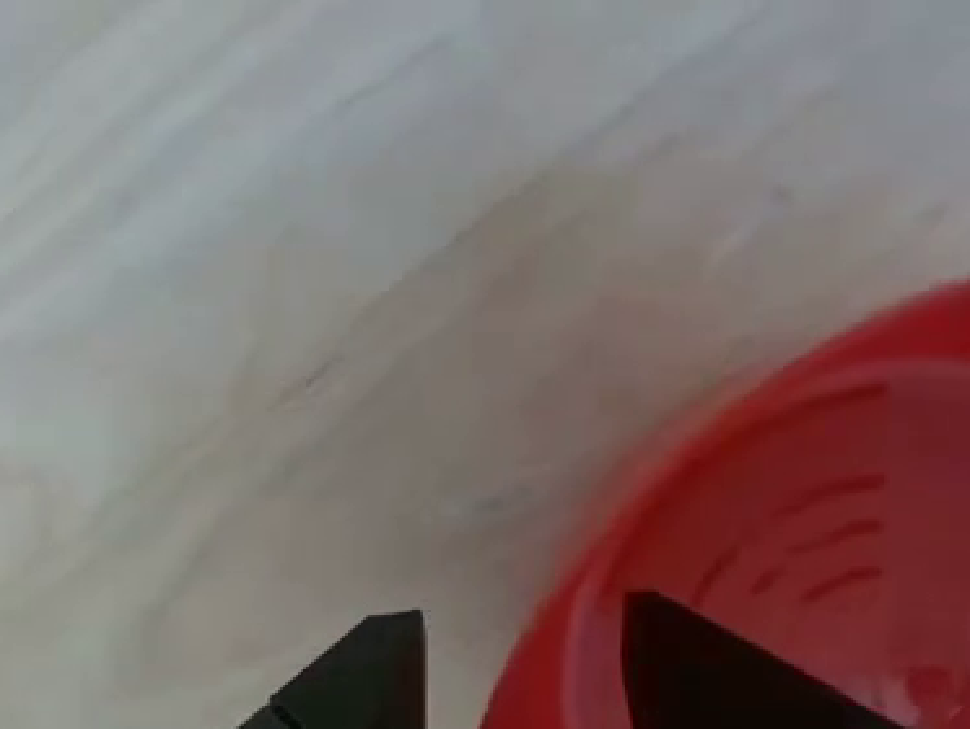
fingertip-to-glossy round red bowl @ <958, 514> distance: 6cm
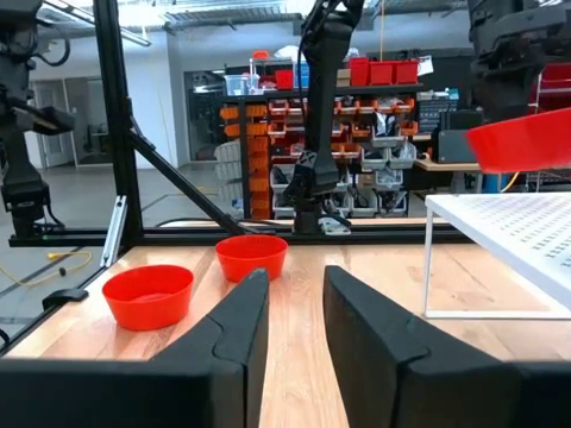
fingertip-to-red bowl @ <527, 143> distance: 34cm
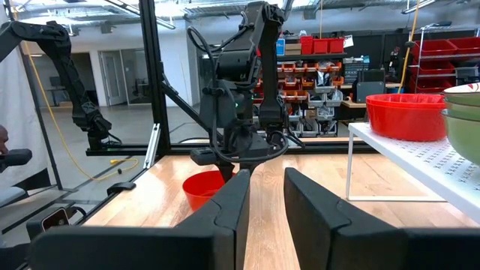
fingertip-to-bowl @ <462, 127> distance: 20cm
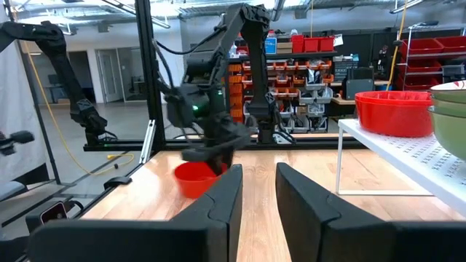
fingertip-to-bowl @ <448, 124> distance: 20cm
